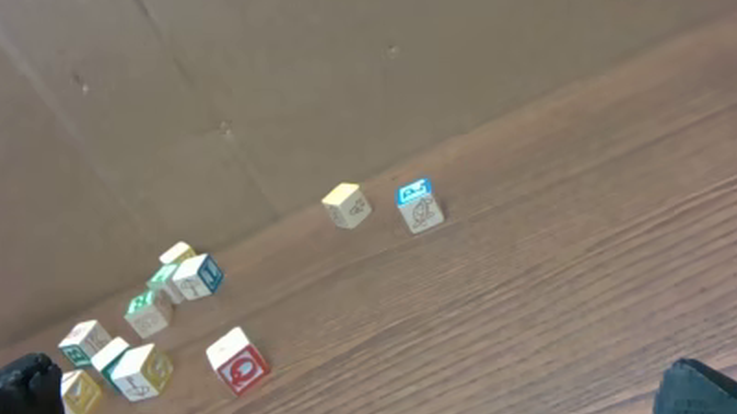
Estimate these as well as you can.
Q: lateral offset of the pale wooden cube at x=144, y=370 from the end effector's fingertips. [cm]

Close to 18.3 centimeters left.

how far ahead of the gripper tips is the pale wooden cube at x=144, y=370 along its axis
[cm]

Estimated 28.7 centimeters.

